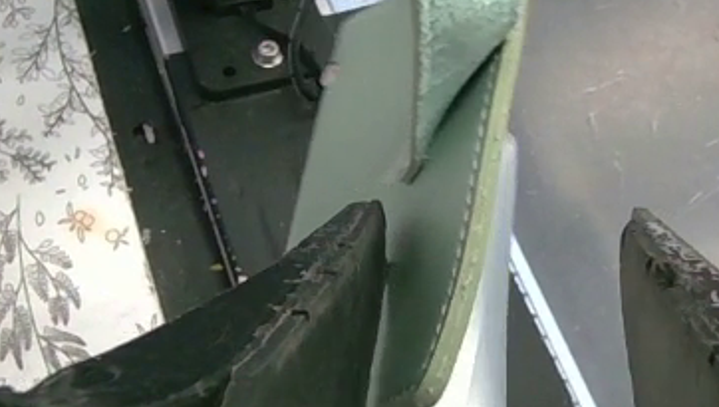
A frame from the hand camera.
<question>Give me the depth of the surface at (277, 271).
A. 0.219 m B. 0.810 m C. 0.114 m D. 0.421 m</question>
<answer>C. 0.114 m</answer>
<question>From this vantage point, how far off is the surface at (580, 209)?
A. 0.095 m B. 0.201 m C. 0.428 m</question>
<answer>C. 0.428 m</answer>
<question>I need to know if the surface at (110, 269) is closer than 0.91 m to the camera.
A. No B. Yes</question>
<answer>B. Yes</answer>
<question>What's the camera's distance to the surface at (441, 191)?
A. 0.083 m B. 0.219 m C. 0.135 m D. 0.355 m</question>
<answer>C. 0.135 m</answer>
<question>Determine whether the surface at (390, 346) or the surface at (235, 302) is closer to the camera.
A. the surface at (235, 302) B. the surface at (390, 346)</question>
<answer>A. the surface at (235, 302)</answer>
<question>Give me the range from the camera to the surface at (374, 296).
A. 0.138 m B. 0.324 m C. 0.212 m</question>
<answer>A. 0.138 m</answer>
<question>distance the surface at (235, 302) and the surface at (580, 209)
A. 0.349 m B. 0.735 m C. 0.165 m</question>
<answer>A. 0.349 m</answer>
<question>What is the distance between the surface at (110, 269) and the surface at (390, 346), measured point to point?
A. 0.276 m B. 0.160 m</question>
<answer>A. 0.276 m</answer>
